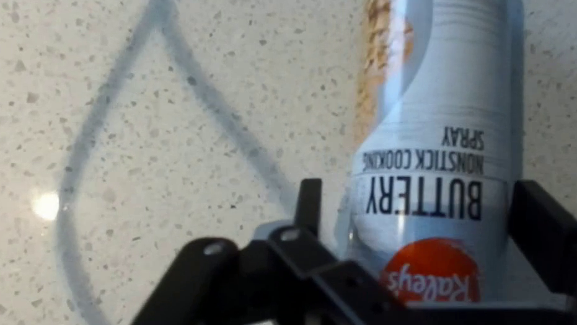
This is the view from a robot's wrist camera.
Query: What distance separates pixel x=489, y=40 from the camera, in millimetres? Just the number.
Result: 149
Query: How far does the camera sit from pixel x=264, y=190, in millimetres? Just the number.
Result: 194
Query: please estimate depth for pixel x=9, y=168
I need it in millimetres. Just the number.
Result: 194
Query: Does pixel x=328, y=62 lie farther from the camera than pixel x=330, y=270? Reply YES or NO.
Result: YES
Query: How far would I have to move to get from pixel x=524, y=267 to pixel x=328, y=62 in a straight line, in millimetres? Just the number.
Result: 128
